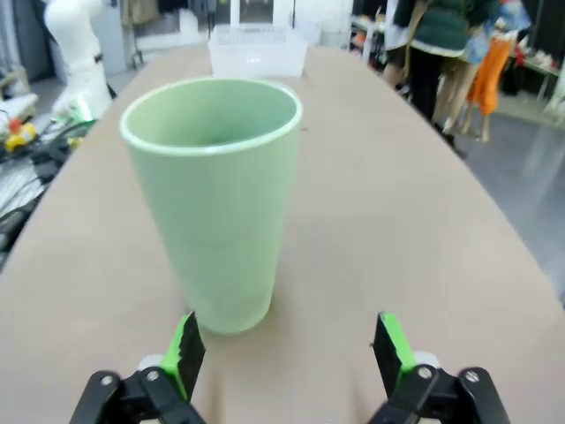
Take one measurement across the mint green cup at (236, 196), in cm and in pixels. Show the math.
Physical span ≈ 7.5 cm
Edge pixels: (157, 226), (293, 175)
Span in pixels = sqrt((293 - 157)^2 + (226 - 175)^2) = 145 px
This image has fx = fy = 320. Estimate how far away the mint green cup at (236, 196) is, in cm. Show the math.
Depth = focal length * physical span / span in pixels = 320 * 7.5 / 145 = 16.6 cm
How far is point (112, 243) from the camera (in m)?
0.29
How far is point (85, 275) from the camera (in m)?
0.26
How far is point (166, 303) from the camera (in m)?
0.25
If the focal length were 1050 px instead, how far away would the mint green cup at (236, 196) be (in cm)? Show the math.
Depth = focal length * physical span / span in pixels = 1050 * 7.5 / 145 = 54.3 cm
